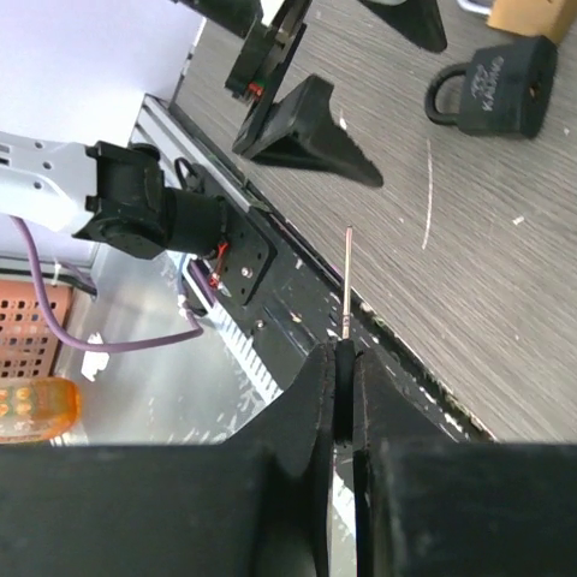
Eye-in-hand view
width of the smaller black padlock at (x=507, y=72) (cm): 5.4
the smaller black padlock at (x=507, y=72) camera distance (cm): 30.2
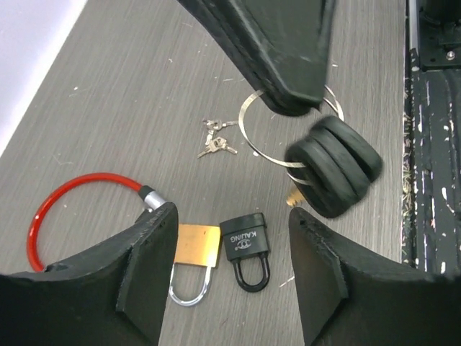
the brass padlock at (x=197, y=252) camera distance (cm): 38.9
